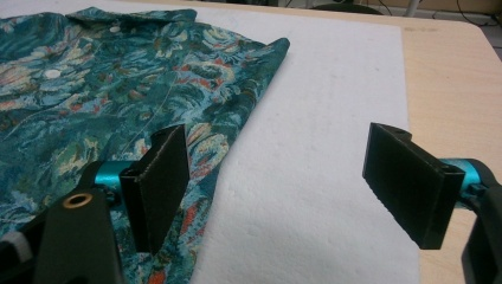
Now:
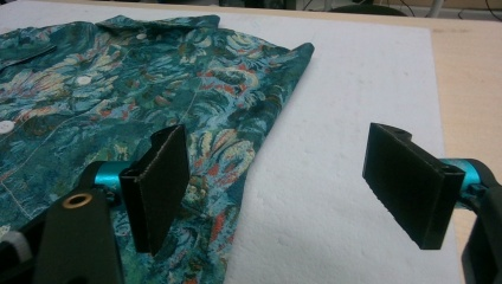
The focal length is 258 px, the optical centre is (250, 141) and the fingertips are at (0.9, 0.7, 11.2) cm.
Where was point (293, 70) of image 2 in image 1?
[268, 65]
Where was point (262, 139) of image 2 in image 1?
[236, 132]
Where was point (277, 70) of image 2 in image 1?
[253, 64]
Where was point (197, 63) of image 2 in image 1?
[172, 57]
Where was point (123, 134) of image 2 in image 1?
[94, 128]
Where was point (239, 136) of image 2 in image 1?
[213, 130]
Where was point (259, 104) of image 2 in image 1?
[234, 98]
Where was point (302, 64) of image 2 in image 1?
[278, 59]
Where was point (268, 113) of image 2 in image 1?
[242, 107]
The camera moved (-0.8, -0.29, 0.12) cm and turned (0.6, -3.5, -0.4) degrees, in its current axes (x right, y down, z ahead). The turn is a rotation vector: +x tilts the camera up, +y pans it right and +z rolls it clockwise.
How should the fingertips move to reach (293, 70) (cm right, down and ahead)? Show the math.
Match in image 1: (268, 65)
Lens distortion: small
Without the rotation = (268, 65) rotated by (-0.6, 3.5, 0.4) degrees = (284, 68)
Disparity in x = 284 - 293 = -9 px, too small to triangulate
Depth ~ 22.8 cm
Right of the camera = (x - centre x) * depth / focal length = (293 - 250) * 22.8 / 258 = 3.8 cm
Down from the camera = (y - centre y) * depth / focal length = (70 - 141) * 22.8 / 258 = -6.3 cm
From the fingertips = (right, down, depth) - fingertips = (3.8, -6.3, 22.8) - (0.9, 0.7, 11.2) = (2.9, -7.0, 11.6) cm
Between the fingers? no
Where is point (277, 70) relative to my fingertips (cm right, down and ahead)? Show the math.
Match in image 1: (253, 64)
Lens distortion: small
Without the rotation = (253, 64) rotated by (-0.6, 3.5, 0.4) degrees = (269, 67)
Disparity in x = 269 - 277 = -8 px, too small to triangulate
Depth ~ 23.9 cm
Right of the camera = (x - centre x) * depth / focal length = (277 - 250) * 23.9 / 258 = 2.5 cm
Down from the camera = (y - centre y) * depth / focal length = (70 - 141) * 23.9 / 258 = -6.6 cm
From the fingertips = (right, down, depth) - fingertips = (2.5, -6.6, 23.9) - (0.9, 0.7, 11.2) = (1.6, -7.3, 12.7) cm
Between the fingers? no
